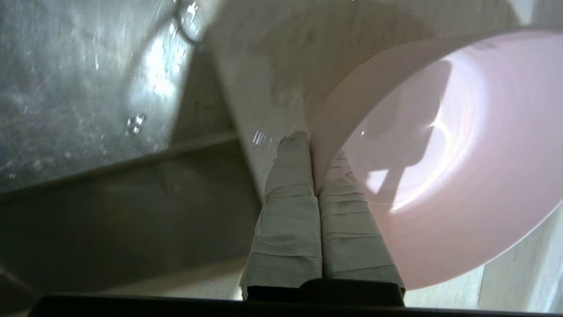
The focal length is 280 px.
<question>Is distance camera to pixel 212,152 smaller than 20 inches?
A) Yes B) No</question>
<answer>A</answer>
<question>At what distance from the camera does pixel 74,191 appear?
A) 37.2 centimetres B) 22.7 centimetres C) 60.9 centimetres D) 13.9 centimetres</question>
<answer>A</answer>
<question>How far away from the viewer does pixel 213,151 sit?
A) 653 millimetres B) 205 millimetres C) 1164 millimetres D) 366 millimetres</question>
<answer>D</answer>
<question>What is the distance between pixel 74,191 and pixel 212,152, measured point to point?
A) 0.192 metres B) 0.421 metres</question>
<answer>A</answer>
